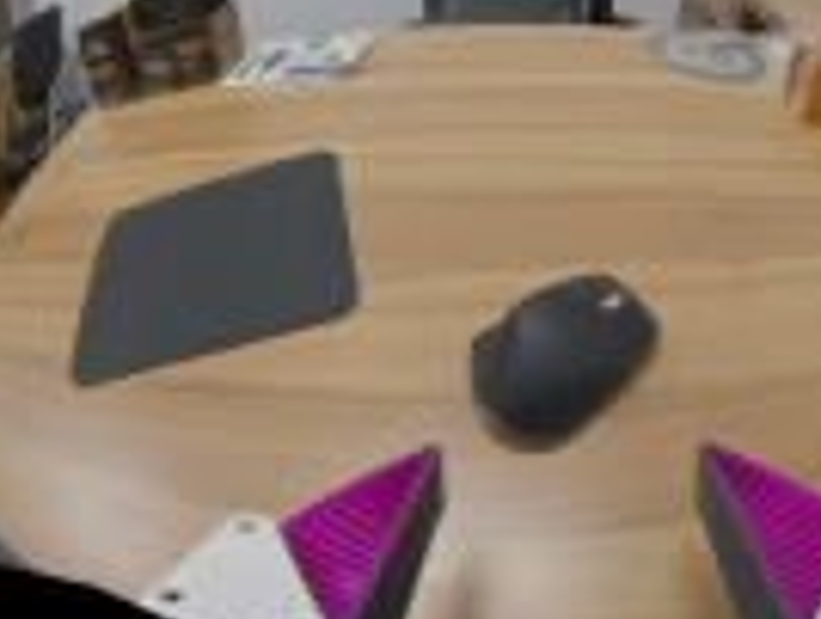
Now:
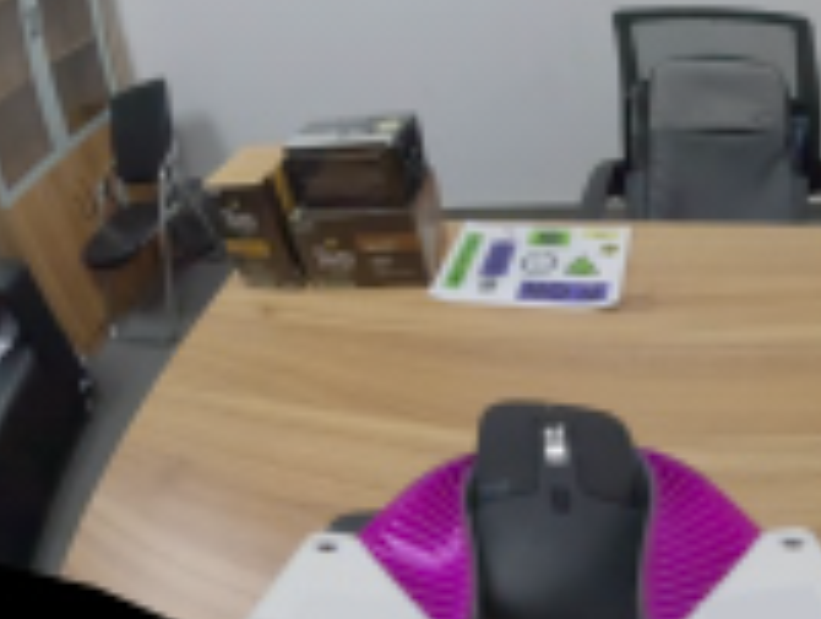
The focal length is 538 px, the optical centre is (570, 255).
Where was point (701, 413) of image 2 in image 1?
[387, 124]
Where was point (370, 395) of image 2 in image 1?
[161, 144]
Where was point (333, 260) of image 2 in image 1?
[157, 69]
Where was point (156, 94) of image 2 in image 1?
[52, 21]
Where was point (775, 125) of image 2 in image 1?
out of view
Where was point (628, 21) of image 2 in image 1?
out of view
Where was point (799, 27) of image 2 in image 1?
out of view
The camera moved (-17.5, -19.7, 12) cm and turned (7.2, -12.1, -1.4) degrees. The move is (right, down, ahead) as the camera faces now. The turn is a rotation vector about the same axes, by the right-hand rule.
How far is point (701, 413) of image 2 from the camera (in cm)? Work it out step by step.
In image 1: (387, 124)
Lens distortion: too large to triangulate
Depth by eye ≈ 41.7 cm
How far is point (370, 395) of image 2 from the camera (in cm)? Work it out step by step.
In image 1: (161, 144)
Lens distortion: too large to triangulate
Depth by eye ≈ 44.9 cm
